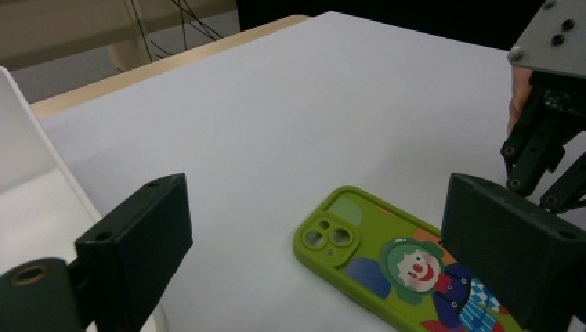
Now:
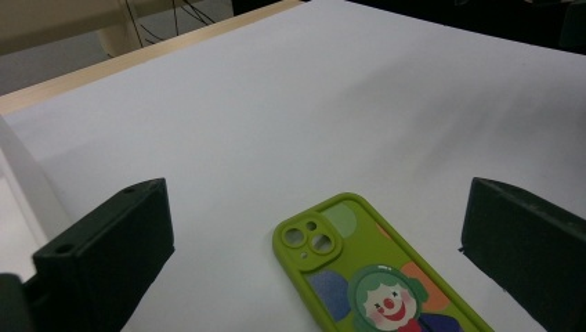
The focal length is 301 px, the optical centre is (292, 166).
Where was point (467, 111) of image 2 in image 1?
[466, 117]
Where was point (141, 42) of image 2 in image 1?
[151, 57]
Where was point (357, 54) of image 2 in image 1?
[360, 65]
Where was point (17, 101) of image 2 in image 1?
[42, 111]
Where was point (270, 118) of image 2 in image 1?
[279, 124]
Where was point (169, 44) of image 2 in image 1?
[182, 58]
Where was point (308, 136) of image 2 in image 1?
[316, 141]
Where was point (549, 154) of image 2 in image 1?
hidden
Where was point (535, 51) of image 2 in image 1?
hidden
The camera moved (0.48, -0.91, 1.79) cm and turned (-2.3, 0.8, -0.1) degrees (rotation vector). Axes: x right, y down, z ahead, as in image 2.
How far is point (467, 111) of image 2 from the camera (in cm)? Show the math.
Match in image 1: (466, 117)
Lens distortion: small
Corrected for the turn = (466, 117) rotated by (2.3, -0.8, 0.1) degrees = (462, 105)
Disparity in y = 105 − 111 = -6 px, too small to triangulate
Depth ≈ 32.3 cm
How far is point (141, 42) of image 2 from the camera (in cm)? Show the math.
Match in image 1: (151, 57)
Lens distortion: small
Corrected for the turn = (151, 57) rotated by (2.3, -0.8, 0.1) degrees = (144, 42)
Disparity in x = 144 − 141 = 3 px, too small to triangulate
Depth ≈ 156.4 cm
